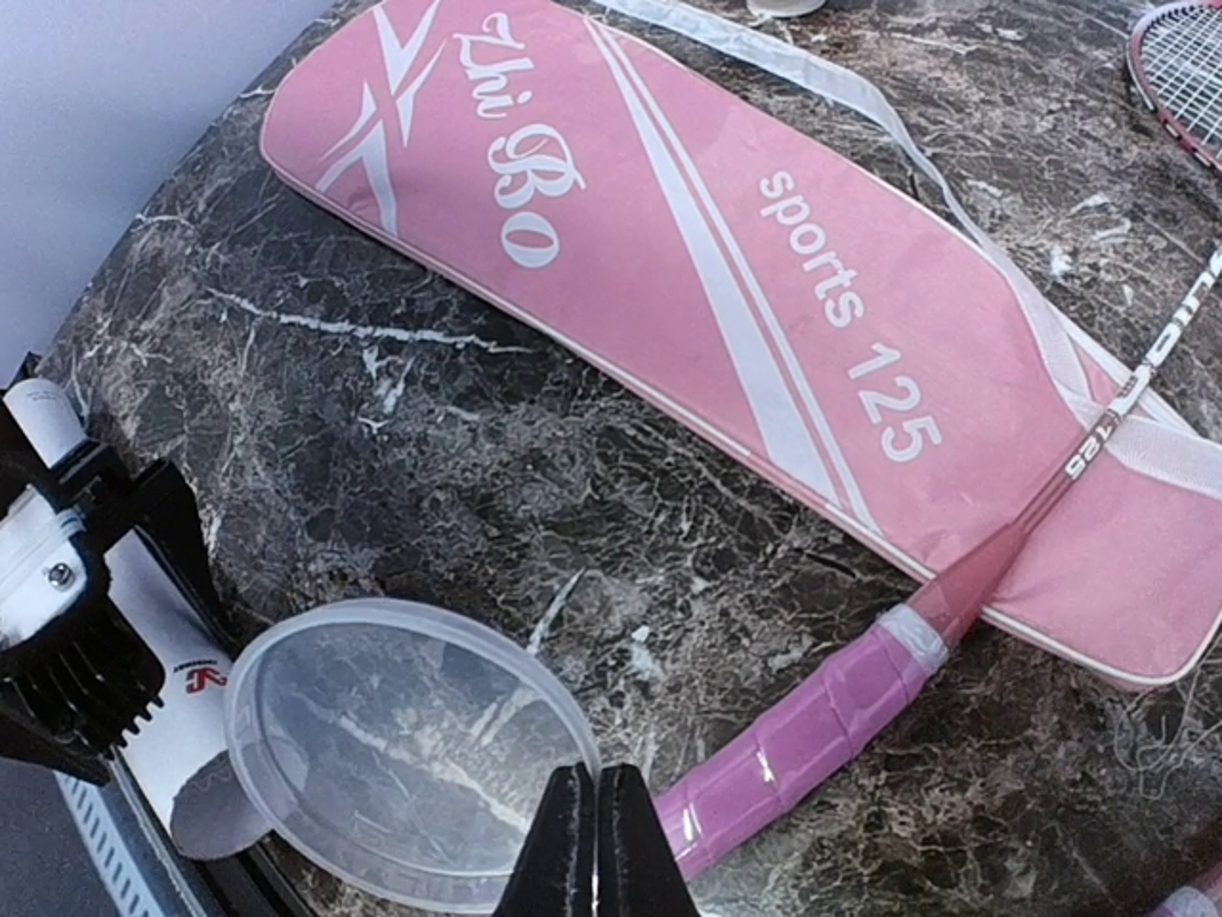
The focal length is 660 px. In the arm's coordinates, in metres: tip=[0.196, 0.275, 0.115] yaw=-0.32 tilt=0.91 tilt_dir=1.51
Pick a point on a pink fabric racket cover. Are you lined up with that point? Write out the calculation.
Pink fabric racket cover: pixel (770, 295)
Spot straight below the gripper: (692, 766)
Error right in the picture ≈ 0.036 m
Error up in the picture ≈ 0.157 m
Picture right, in the arm's axes = (cos(yaw), sin(yaw)) = (cos(-0.32), sin(-0.32)) = (0.949, -0.315)
Picture up, in the arm's axes = (-sin(yaw), cos(yaw)) = (0.315, 0.949)
Move = error right × picture right + error up × picture up = 0.036 × (0.949, -0.315) + 0.157 × (0.315, 0.949) = (0.084, 0.138) m
New position = tip + move = (0.196, 0.275) + (0.084, 0.138) = (0.280, 0.413) m
Distance to move = √(0.084² + 0.138²) = 0.162 m
Lined up (within 0.02 m)? 0.162 ≥ 0.02, so no
